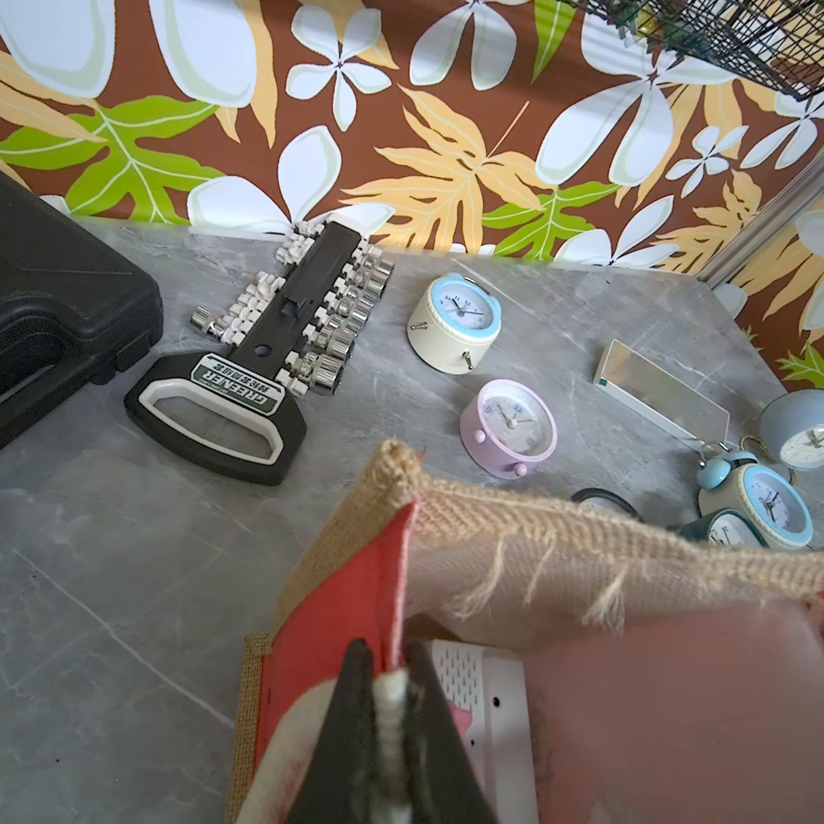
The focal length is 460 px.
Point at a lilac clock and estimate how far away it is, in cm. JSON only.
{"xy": [507, 424], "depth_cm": 43.4}
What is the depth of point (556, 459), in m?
0.463
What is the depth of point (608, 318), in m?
0.627
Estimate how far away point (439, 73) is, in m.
0.439
